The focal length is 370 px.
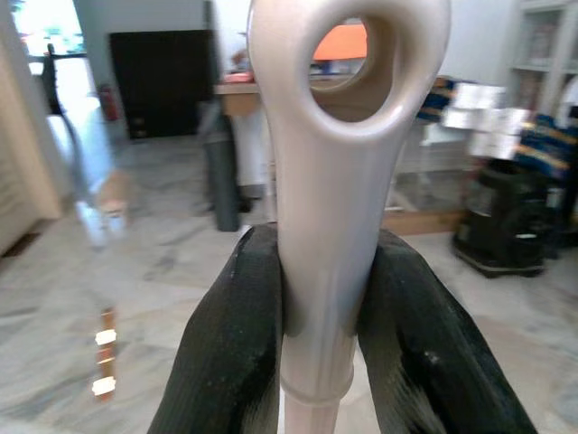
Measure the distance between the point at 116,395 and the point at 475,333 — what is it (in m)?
1.13

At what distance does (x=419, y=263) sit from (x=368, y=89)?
0.119 ft

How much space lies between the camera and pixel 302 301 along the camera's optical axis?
7.9 cm

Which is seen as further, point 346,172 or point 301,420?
point 301,420

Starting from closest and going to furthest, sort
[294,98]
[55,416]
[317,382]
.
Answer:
[294,98] < [317,382] < [55,416]

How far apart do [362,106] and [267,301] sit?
3.9 centimetres

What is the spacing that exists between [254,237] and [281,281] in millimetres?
11

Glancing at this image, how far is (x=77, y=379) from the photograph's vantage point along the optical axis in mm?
1012

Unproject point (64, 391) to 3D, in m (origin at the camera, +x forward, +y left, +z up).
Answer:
(0.979, 0.614, -0.470)

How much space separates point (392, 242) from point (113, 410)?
109.2 centimetres

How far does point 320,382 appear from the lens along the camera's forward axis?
100 millimetres

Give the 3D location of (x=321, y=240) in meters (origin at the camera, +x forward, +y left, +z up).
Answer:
(0.068, -0.005, -0.004)

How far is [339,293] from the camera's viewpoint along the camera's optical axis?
76 millimetres

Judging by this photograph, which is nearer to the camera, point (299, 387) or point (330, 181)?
point (330, 181)

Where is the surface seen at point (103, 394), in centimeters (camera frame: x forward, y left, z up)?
(97.0, 50.6, -47.3)

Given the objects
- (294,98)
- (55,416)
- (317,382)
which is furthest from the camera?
(55,416)

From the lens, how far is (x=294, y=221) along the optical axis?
6.8 centimetres

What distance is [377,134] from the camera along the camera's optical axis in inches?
2.36

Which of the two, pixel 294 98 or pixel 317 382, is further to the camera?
pixel 317 382

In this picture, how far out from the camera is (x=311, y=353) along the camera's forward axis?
90mm

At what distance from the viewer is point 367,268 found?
7.6 centimetres

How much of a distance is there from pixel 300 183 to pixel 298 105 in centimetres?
1.3

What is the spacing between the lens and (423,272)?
73mm
